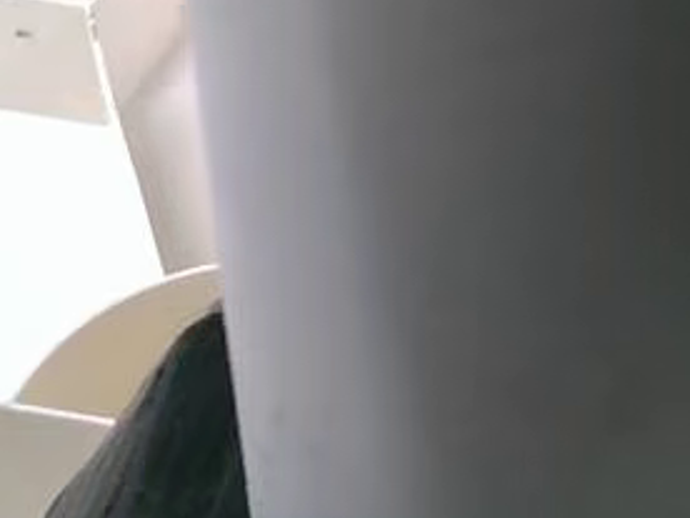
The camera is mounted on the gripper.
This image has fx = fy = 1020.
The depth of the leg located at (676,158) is 42mm.
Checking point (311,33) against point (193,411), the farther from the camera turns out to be point (193,411).
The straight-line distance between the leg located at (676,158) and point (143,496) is 38mm.
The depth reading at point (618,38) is 41mm.
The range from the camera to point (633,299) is 47mm.
